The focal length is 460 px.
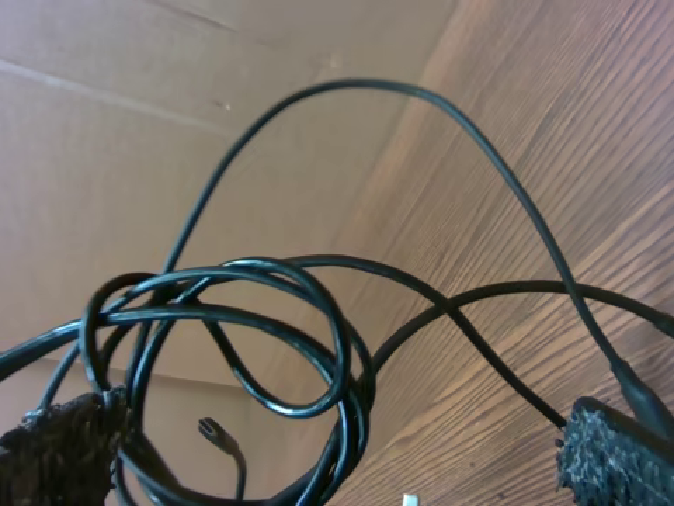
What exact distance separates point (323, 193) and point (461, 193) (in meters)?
0.307

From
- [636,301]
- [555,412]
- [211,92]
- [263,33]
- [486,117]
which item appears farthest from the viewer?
[211,92]

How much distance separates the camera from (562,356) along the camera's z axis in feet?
0.942

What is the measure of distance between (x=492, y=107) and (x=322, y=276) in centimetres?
45.5

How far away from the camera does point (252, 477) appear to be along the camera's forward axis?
0.987m

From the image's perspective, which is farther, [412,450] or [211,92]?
[211,92]

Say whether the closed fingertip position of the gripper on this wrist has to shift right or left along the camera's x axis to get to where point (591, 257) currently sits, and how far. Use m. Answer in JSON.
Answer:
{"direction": "right", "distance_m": 0.158}

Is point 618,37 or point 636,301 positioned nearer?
point 636,301

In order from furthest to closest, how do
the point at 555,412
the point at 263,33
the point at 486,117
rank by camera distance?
the point at 263,33
the point at 486,117
the point at 555,412

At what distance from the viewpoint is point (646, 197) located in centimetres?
25.2

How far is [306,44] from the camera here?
1.806 feet

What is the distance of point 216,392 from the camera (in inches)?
43.97

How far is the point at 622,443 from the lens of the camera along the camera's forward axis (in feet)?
0.247

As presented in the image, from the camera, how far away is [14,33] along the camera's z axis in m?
0.520

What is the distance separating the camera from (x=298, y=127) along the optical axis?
2.057 ft

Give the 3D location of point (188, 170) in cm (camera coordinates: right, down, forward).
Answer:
(-21.5, -12.0, 66.5)

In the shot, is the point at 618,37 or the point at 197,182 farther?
the point at 197,182

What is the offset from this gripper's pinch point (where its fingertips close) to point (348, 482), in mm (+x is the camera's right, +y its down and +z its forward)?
(13, 237, 443)

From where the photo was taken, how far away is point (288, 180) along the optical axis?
68.8 cm

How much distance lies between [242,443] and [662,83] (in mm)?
1066

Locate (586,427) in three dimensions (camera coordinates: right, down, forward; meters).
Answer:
(0.048, 0.034, 0.087)

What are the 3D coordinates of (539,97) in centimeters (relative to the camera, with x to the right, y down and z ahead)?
(16.1, -12.3, 35.5)

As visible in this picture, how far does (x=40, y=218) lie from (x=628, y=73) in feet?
2.552

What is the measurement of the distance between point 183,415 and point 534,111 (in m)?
0.994

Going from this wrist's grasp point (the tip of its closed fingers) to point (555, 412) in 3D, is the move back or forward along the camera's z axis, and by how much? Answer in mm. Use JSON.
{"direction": "forward", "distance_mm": 187}

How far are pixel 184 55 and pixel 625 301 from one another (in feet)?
1.745

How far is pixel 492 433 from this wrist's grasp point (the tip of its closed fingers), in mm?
280
